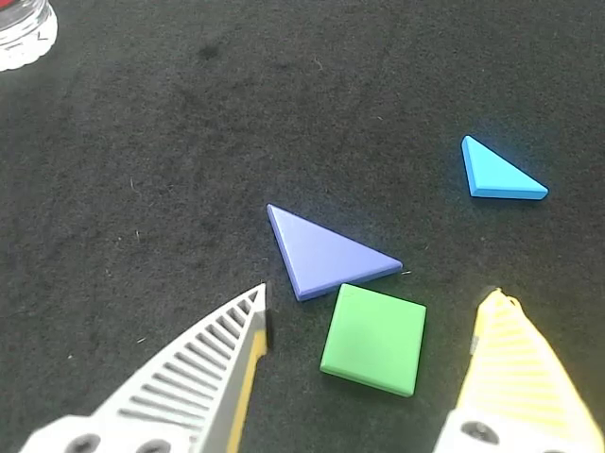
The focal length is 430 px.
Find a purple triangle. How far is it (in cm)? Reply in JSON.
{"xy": [326, 256], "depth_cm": 18.2}
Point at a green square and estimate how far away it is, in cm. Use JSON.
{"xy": [375, 338], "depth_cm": 16.3}
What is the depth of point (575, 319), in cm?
17.9
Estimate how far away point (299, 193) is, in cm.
20.8
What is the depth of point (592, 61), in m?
0.261
